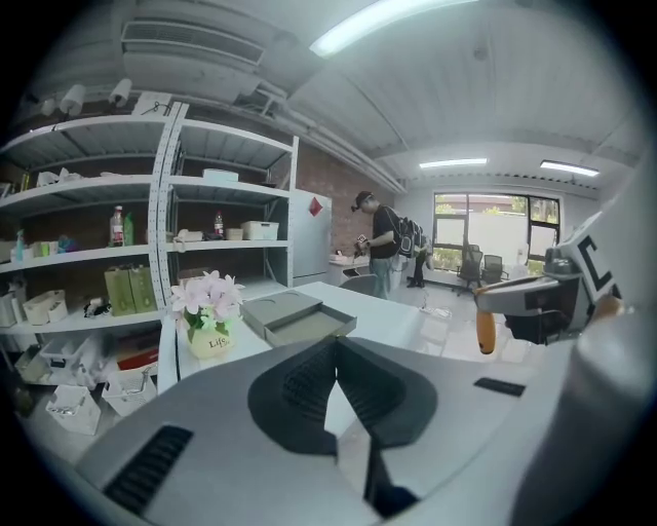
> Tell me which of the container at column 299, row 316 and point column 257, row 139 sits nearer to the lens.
It looks like the container at column 299, row 316 is nearer.
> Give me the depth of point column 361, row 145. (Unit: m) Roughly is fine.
Its depth is about 2.48m.
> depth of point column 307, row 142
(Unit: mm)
I'd estimate 1930mm.
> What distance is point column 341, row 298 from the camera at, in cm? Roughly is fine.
Roughly 72cm from the viewpoint.
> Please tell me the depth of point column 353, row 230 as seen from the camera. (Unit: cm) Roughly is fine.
299cm from the camera.
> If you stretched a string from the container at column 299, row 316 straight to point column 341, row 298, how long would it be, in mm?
Somewhere around 271mm.
